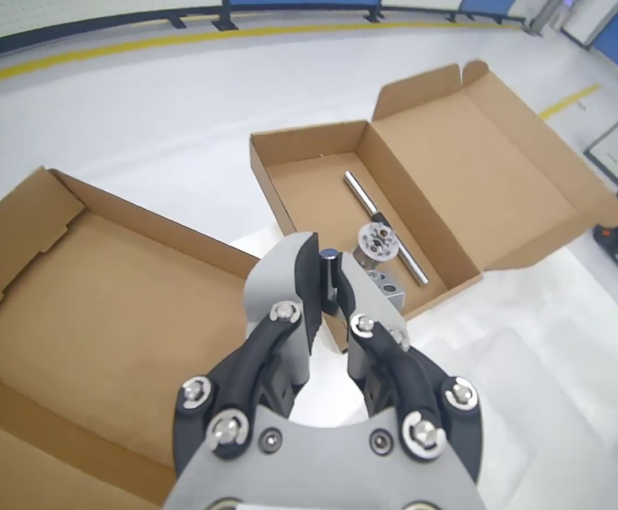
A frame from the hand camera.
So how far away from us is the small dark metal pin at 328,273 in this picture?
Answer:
127 mm
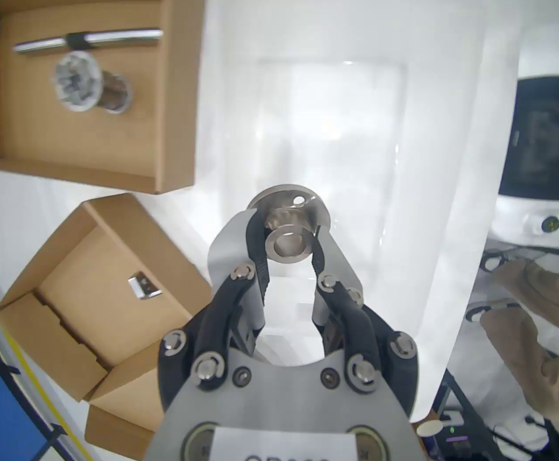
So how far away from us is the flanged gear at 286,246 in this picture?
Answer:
135 mm
